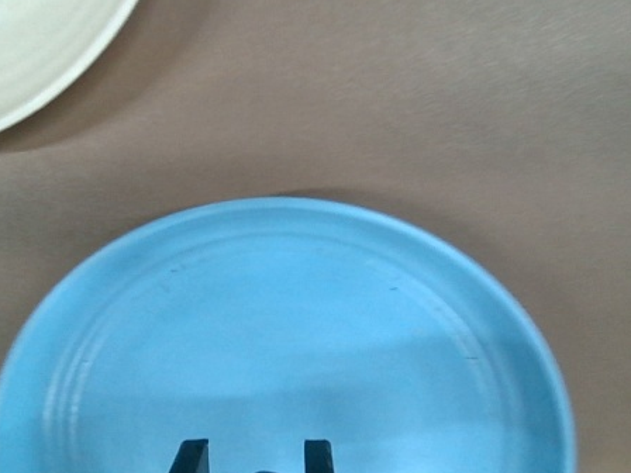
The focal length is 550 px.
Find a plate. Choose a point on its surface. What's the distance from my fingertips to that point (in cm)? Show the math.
Where the fingertips would meet: pixel (254, 469), depth ≈ 16.4 cm
Plate: pixel (257, 325), depth ≈ 19.3 cm
Forward = object depth - fingertip depth = 19.3 - 16.4 = 2.9 cm
Right of the fingertips ≈ -0.1 cm
Down from the fingertips ≈ -4.0 cm
Straight-line distance = √(forward² + right² + down²) = √(2.9² + (-0.1)² + (-4.0)²) = 4.9 cm
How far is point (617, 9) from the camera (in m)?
0.171
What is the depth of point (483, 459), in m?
0.201
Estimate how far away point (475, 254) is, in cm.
19.2
